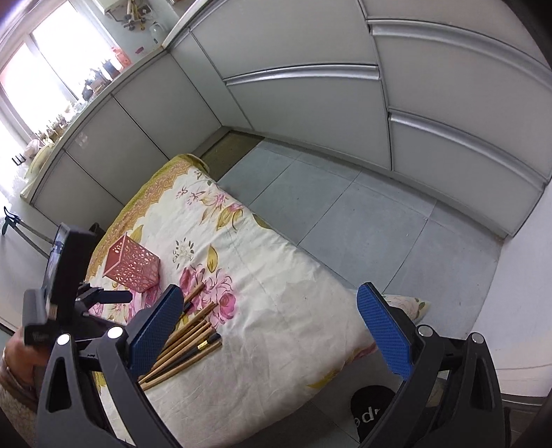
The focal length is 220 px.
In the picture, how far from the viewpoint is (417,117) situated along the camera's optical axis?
356 mm

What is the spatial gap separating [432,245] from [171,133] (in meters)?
1.350

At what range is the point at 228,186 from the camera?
99.8 centimetres

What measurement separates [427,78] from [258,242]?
1.448ft

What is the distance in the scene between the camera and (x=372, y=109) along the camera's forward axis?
0.440m

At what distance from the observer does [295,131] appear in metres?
0.785

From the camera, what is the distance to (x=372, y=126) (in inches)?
19.22

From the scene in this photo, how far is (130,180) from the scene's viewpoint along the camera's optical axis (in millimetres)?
1046

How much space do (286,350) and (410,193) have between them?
2.004 ft

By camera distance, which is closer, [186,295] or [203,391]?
[203,391]

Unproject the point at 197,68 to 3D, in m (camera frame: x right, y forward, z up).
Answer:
(-0.382, 0.817, 0.779)

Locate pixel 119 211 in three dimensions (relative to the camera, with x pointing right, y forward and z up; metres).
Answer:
(-0.954, 1.067, 0.079)

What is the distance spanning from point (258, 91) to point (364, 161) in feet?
1.529

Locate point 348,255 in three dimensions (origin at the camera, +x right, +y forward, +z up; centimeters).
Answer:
(20.6, 58.4, -8.9)

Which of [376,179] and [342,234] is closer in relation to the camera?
[342,234]

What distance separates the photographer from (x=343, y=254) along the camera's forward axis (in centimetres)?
59.2

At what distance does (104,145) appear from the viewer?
0.845 metres

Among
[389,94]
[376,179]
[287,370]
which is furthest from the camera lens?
[376,179]

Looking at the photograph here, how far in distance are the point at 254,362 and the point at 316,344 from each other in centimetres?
8.0

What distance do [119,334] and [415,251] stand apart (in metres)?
0.623

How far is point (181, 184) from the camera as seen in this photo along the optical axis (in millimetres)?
544

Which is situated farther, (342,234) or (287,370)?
(342,234)

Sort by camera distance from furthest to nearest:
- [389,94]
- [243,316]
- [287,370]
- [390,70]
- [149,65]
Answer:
[149,65], [389,94], [390,70], [243,316], [287,370]
